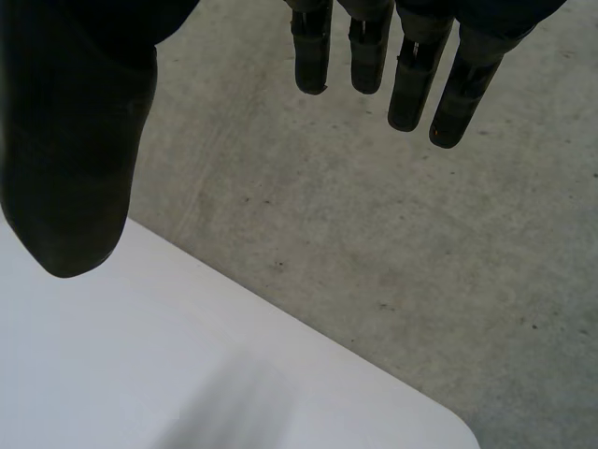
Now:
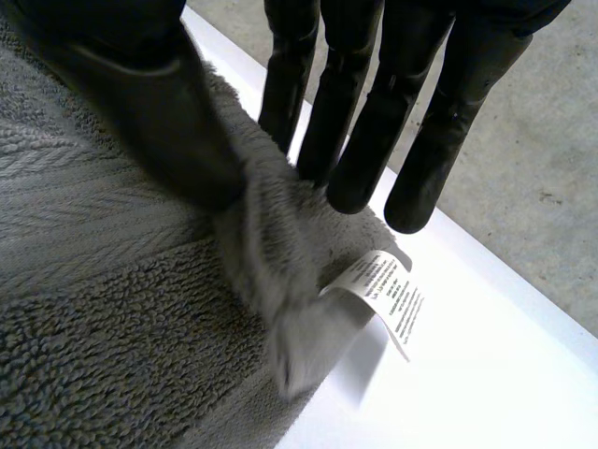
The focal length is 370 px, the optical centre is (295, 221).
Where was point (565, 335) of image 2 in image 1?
[409, 421]
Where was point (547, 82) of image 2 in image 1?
[362, 227]
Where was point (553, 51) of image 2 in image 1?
[360, 206]
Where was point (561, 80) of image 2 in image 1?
[370, 225]
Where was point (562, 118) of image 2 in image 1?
[378, 250]
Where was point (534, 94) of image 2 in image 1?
[356, 236]
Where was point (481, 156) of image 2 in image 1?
[332, 283]
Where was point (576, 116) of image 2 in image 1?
[387, 248]
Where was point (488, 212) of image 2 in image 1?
[347, 324]
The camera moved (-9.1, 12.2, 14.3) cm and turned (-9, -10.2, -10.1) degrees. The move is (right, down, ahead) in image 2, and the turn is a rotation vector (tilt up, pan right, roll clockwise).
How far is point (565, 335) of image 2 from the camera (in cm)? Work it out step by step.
In image 1: (409, 421)
Lens distortion: small
Without the rotation = (409, 421) rotated by (9, 10.2, 10.1) degrees = (441, 383)
Parallax in x = 441 - 565 = -124 px
Pixels from centre = 441 - 295 = 146 px
Depth = (focal length * move right - pixels from centre * move ahead) / parallax = (370 * (-9.1) - 146 * 14.3) / (-124) = (-3367 - 2087.8) / (-124) = -5454.8 / (-124) = 44.0 cm
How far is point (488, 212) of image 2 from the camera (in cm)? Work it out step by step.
In image 1: (347, 324)
Lens distortion: small
Without the rotation = (347, 324) rotated by (9, 10.2, 10.1) degrees = (399, 280)
Parallax in x = 399 - 488 = -89 px
Pixels from centre = 399 - 295 = 104 px
Depth = (focal length * move right - pixels from centre * move ahead) / parallax = (370 * (-9.1) - 104 * 14.3) / (-89) = (-3367 - 1487.2) / (-89) = -4854.2 / (-89) = 54.5 cm
